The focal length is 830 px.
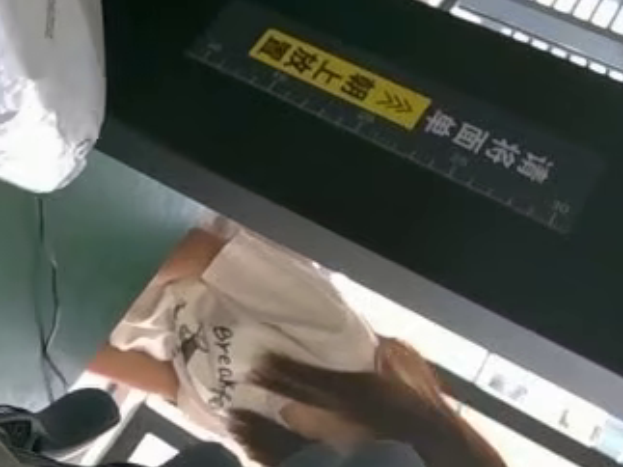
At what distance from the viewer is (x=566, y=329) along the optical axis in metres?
0.347

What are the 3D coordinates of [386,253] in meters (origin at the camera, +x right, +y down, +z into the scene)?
(0.031, 0.009, 0.362)

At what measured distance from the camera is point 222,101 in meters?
0.398

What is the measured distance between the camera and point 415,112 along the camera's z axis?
39.6 cm

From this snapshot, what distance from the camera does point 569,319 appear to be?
0.349 meters

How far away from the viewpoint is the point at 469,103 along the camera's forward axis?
399 millimetres

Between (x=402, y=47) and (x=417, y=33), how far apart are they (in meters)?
0.011

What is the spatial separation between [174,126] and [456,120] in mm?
132

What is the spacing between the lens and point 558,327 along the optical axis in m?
0.348

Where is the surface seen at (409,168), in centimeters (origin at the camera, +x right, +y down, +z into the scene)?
(4.3, -2.9, 38.1)

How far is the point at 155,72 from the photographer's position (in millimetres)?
406

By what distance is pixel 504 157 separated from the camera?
384mm

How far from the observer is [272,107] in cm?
39.7

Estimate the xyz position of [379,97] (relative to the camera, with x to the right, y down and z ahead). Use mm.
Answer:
(31, -65, 401)
